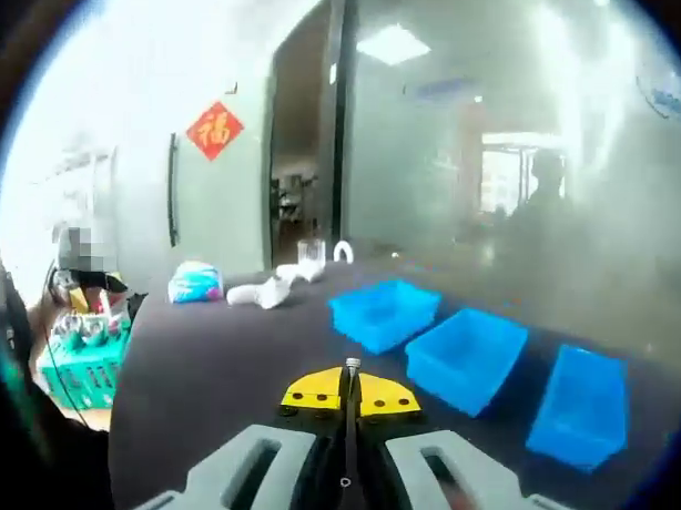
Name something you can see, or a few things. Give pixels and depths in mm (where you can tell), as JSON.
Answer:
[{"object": "dark matte tabletop", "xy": [212, 353], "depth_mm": 298}, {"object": "small silver screw", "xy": [351, 366]}]

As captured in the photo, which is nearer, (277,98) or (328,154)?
(328,154)

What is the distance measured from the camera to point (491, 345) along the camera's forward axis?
289 millimetres

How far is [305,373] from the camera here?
0.910 feet

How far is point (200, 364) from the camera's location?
269 mm

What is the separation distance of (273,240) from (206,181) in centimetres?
67.2

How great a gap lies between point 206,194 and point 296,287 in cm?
128.5

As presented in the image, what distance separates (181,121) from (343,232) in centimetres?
145.8

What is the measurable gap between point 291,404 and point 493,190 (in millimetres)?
524

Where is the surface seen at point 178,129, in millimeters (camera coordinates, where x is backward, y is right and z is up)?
(-1174, -1154, 881)

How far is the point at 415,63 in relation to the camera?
0.483 meters

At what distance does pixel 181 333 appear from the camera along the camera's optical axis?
13.22 inches

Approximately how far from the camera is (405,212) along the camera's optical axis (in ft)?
2.087

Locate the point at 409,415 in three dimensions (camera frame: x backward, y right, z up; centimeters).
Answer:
(-6.3, 2.2, -5.4)

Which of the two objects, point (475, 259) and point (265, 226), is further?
point (265, 226)

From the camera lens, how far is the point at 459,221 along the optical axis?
50.0 cm

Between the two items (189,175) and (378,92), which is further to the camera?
(189,175)

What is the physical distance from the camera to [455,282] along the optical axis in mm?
534
